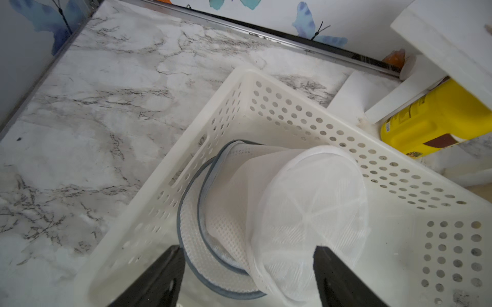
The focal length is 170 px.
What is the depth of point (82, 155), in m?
0.23
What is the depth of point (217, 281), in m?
0.19
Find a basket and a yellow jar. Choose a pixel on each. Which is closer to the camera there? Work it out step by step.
Basket: pixel (424, 264), depth: about 24.3 cm
Yellow jar: pixel (448, 117), depth: about 19.4 cm
Compare the depths: 19.4 < 24.3
Answer: yellow jar
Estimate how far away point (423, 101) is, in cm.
22.7
